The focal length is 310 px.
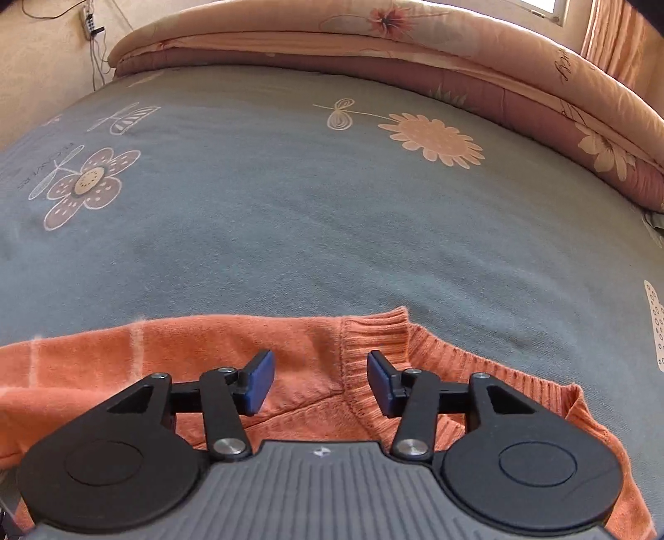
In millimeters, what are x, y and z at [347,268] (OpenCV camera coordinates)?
(19, -13, 229)

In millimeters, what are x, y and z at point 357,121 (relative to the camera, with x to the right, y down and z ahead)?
(51, -226, 384)

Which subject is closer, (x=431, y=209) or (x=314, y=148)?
(x=431, y=209)

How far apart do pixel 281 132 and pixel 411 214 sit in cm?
20.6

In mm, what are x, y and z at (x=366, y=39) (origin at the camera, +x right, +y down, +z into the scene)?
(88, -476, 454)

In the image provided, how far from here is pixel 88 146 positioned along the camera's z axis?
380 mm

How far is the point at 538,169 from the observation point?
357 mm

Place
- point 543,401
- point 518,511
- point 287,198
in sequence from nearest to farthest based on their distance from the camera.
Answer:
point 518,511 < point 543,401 < point 287,198

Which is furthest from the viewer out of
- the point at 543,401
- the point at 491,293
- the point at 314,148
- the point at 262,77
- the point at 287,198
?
the point at 262,77

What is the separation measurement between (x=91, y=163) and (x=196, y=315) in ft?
1.16

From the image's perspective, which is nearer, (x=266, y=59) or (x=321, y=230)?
(x=321, y=230)

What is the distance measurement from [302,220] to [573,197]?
391 millimetres

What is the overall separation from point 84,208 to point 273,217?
240 millimetres

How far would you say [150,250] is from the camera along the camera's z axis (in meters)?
0.24

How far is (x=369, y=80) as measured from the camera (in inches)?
20.21

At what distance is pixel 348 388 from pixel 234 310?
0.09 meters

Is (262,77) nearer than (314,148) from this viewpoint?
No

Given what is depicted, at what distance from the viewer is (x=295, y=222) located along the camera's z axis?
0.843 ft

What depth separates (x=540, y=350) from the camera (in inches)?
7.36

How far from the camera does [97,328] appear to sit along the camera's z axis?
190 millimetres

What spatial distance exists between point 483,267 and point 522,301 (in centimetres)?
4.5

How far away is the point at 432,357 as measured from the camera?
0.601 feet

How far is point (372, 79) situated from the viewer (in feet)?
1.68
